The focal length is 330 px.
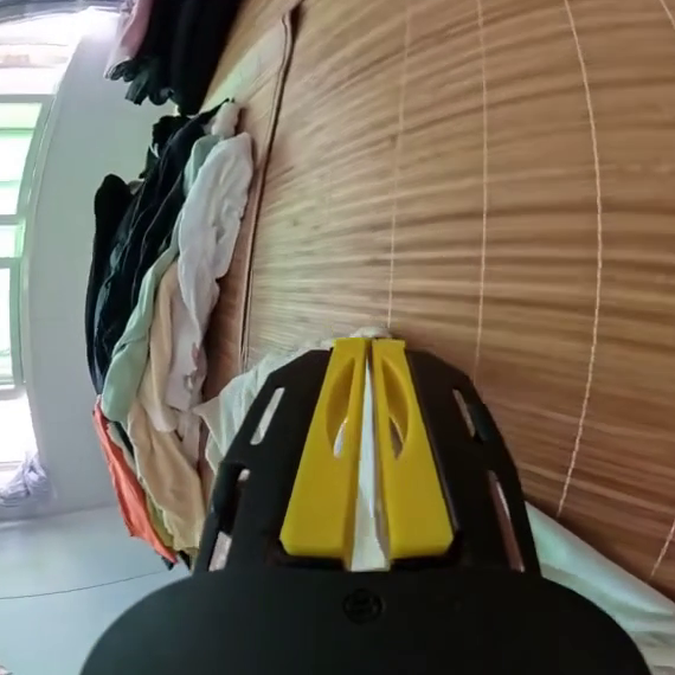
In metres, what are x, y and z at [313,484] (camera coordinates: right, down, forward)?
(-0.006, 0.032, 0.069)

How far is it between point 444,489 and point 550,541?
114mm

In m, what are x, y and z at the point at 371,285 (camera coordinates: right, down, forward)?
(0.023, -0.035, 0.222)

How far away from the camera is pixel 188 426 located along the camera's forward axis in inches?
20.66

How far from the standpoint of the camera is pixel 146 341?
0.419m

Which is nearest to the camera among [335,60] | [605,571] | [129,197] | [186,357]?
[605,571]

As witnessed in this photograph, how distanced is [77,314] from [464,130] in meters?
1.844

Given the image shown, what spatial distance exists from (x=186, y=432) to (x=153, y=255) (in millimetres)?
295

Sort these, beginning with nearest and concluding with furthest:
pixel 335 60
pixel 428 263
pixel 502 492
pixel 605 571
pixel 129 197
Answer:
pixel 502 492 → pixel 605 571 → pixel 428 263 → pixel 335 60 → pixel 129 197

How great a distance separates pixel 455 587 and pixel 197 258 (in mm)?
410

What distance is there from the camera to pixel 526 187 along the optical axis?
139 millimetres

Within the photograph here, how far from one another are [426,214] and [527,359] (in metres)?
0.102

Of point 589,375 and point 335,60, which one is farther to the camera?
point 335,60

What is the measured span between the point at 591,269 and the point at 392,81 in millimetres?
197

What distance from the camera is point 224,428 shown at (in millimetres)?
378

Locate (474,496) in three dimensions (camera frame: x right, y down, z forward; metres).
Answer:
(0.029, 0.035, 0.063)

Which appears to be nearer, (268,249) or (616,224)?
(616,224)

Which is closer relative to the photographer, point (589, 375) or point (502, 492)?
point (502, 492)

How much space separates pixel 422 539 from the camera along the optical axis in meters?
0.057

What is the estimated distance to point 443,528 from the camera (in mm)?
58

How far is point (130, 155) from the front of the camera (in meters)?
1.368

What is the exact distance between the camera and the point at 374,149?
0.219m

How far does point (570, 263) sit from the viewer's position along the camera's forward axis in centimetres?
12.5
